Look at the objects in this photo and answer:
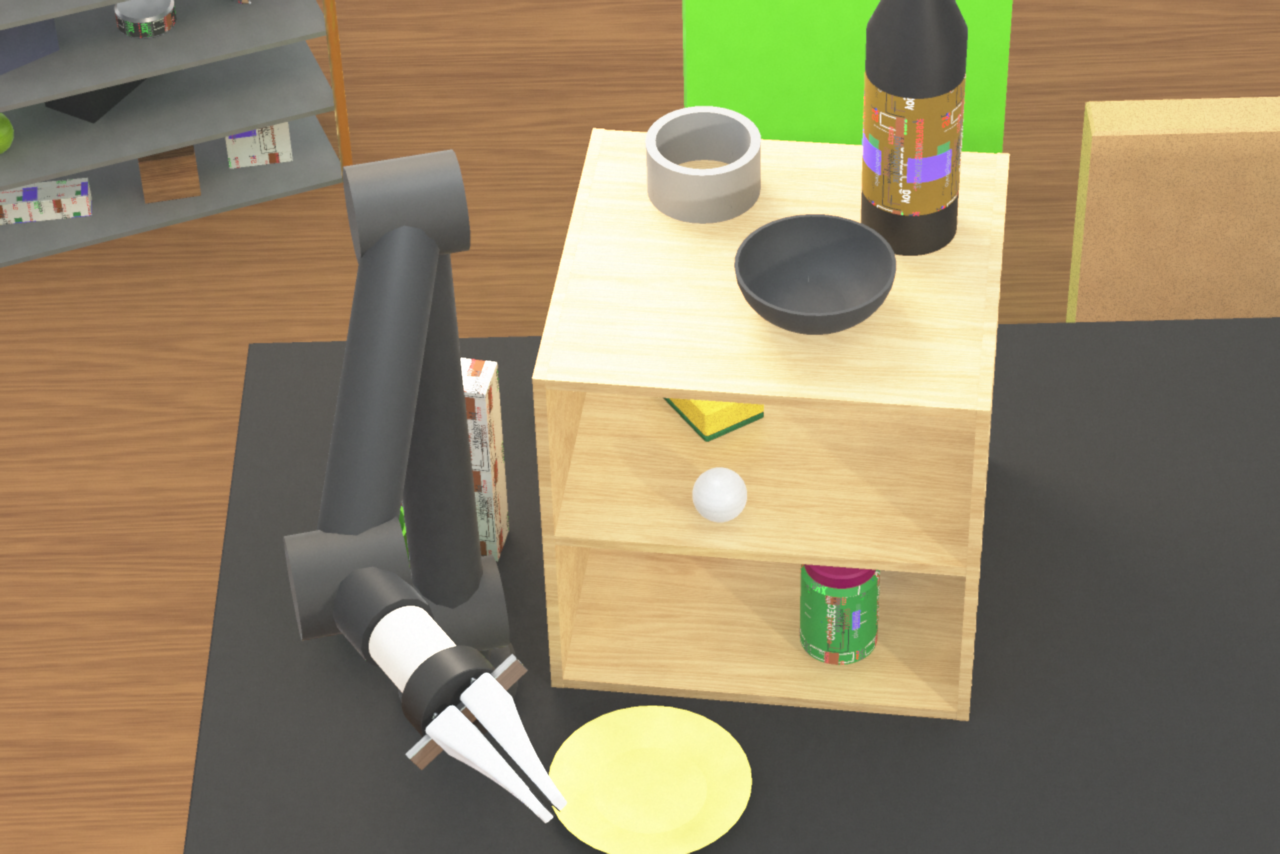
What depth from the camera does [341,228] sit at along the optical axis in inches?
177.23

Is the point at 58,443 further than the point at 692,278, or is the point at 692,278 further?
the point at 58,443

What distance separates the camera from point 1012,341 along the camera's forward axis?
2833mm

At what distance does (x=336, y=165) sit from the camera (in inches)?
181.18

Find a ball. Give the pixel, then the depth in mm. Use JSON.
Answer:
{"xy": [719, 494], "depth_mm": 2385}

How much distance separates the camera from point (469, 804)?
243.0 centimetres

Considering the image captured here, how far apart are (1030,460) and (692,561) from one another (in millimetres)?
326

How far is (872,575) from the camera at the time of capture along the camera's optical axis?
8.088 feet

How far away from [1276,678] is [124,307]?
227.9 cm

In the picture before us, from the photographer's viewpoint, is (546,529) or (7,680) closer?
(546,529)

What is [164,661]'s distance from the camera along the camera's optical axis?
3.86 meters

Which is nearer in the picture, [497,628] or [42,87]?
[497,628]

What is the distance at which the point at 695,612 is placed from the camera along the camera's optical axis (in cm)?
256.8

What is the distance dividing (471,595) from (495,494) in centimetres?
17.9

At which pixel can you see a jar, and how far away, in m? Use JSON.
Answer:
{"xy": [839, 612], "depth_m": 2.471}

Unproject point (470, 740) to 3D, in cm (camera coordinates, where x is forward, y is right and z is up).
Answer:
(202.1, -11.1, -20.6)

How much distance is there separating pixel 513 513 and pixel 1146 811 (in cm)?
61.6

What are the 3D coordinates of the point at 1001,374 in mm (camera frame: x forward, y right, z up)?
(2799, 328, 48)

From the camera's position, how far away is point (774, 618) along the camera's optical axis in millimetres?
2561
